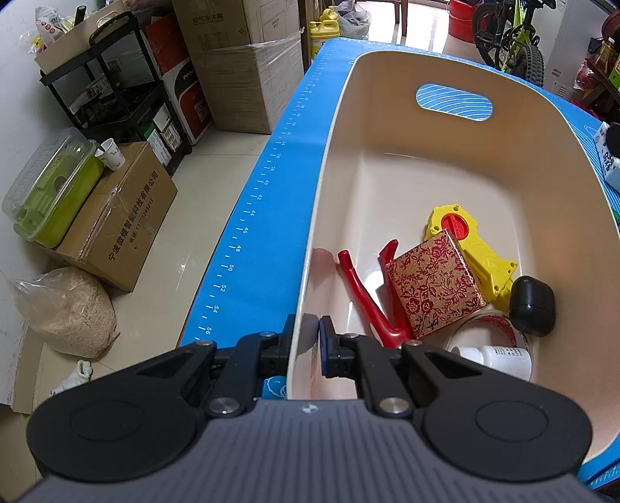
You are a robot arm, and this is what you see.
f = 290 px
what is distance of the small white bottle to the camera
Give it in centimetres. ~15.8 cm.
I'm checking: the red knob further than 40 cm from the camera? No.
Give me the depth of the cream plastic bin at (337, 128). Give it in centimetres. ~16.4 cm.
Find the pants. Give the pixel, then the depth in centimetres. Not found.
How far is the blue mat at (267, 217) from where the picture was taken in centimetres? ~27.1 cm.
